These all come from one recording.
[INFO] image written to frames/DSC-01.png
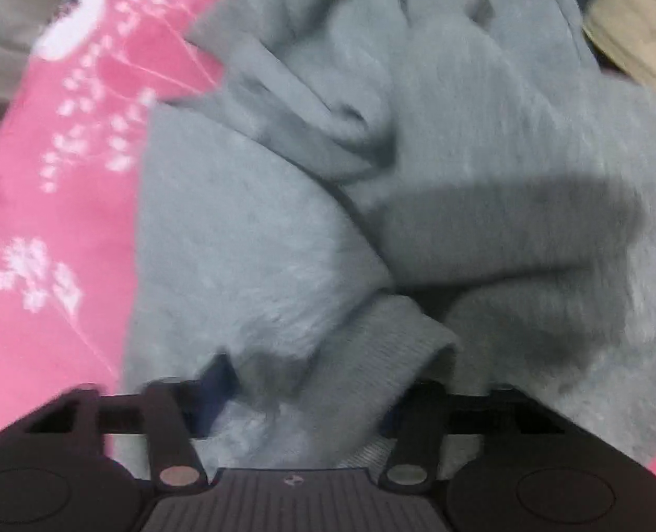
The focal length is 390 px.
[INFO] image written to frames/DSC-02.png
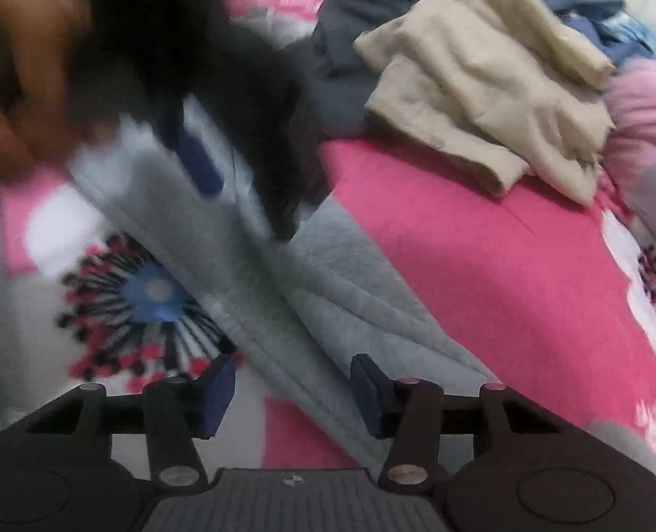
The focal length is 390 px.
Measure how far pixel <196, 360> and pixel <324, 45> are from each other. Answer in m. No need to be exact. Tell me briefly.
It comes to 0.37 metres.
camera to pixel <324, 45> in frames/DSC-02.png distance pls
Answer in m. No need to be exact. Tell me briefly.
Looks like 0.40 metres.
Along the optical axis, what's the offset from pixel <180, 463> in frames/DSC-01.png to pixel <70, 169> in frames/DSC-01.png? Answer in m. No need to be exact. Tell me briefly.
Roughly 0.22 metres.
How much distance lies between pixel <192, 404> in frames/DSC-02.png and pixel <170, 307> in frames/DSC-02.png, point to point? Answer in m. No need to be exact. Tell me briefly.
Around 0.15 metres.
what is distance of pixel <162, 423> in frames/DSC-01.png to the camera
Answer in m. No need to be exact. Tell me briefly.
Its depth is about 0.07 metres.
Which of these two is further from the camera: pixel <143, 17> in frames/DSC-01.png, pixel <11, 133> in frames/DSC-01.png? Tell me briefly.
I'd go with pixel <11, 133> in frames/DSC-01.png.
